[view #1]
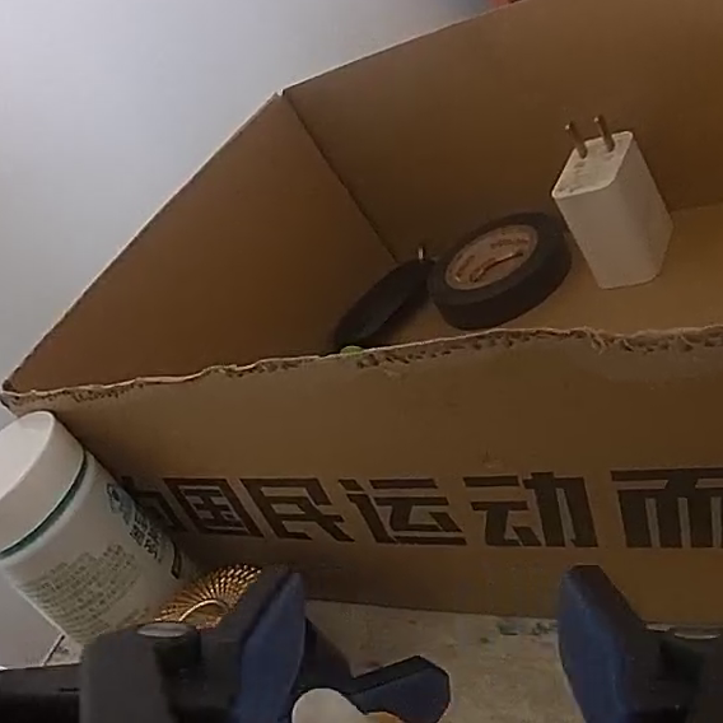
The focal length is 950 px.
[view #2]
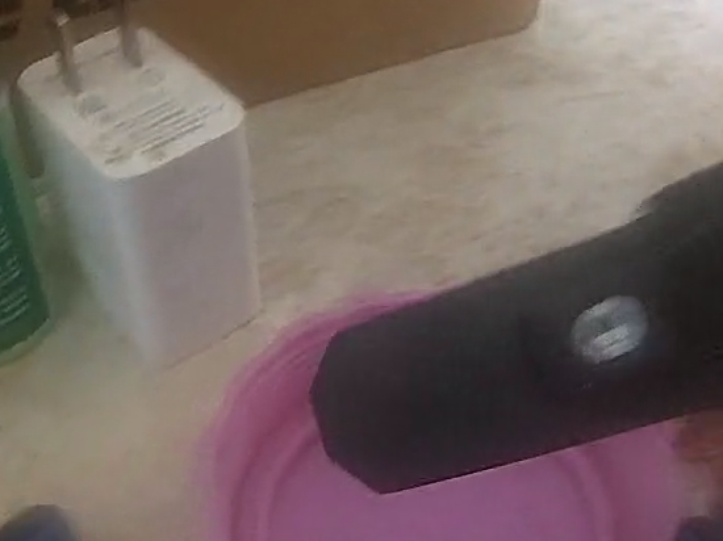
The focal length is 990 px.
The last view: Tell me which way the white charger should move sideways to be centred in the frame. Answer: Right
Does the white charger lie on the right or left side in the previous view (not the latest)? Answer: Right
